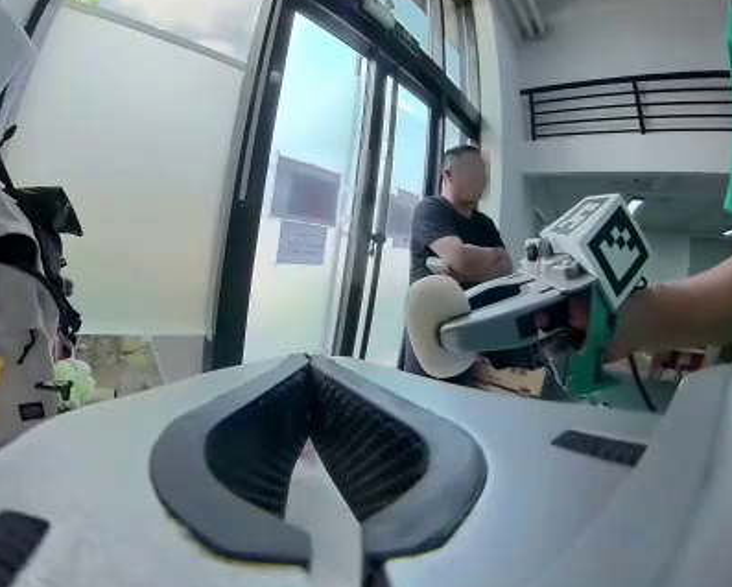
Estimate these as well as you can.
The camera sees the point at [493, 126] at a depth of 2.7 metres.
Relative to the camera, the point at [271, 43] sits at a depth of 0.9 metres.
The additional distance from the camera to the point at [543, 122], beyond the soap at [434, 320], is 3.1 metres.
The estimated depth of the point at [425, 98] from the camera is 1.9 metres.
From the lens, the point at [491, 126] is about 2.7 metres away.
